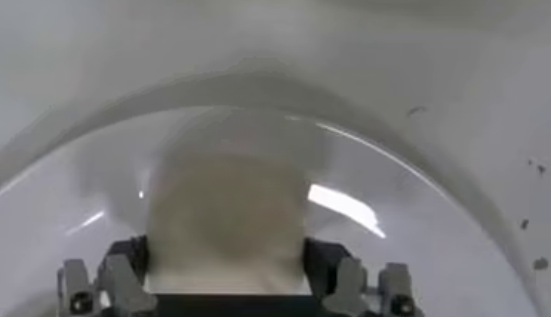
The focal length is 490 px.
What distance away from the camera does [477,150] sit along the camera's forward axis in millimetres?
278

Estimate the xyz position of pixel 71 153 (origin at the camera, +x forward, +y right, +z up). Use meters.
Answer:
(0.210, -0.093, 0.002)

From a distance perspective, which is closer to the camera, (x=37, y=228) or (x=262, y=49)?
(x=37, y=228)

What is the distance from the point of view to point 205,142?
22.7 cm

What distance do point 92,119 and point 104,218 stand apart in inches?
2.04

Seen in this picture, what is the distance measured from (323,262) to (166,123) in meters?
0.092

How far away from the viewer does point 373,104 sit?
0.268 meters

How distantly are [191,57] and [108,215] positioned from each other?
0.091 meters

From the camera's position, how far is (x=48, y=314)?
22.3 centimetres

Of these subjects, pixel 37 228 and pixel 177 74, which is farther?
pixel 177 74

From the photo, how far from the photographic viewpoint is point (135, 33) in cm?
24.4

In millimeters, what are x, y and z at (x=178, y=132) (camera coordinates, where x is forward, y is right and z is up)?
(222, -45, 12)

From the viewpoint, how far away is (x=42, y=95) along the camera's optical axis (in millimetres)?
232

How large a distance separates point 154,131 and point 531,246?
20.7cm

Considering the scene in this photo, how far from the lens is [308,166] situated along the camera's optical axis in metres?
0.241

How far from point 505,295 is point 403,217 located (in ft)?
0.212

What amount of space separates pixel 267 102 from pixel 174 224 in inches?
3.19

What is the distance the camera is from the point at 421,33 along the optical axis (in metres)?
0.275

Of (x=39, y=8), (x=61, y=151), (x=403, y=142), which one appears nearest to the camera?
(x=61, y=151)

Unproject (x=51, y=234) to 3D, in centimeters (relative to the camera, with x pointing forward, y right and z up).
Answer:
(21.7, -10.5, -3.6)

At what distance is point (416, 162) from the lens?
27.0cm

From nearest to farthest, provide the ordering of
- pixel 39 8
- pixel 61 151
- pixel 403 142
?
1. pixel 61 151
2. pixel 39 8
3. pixel 403 142
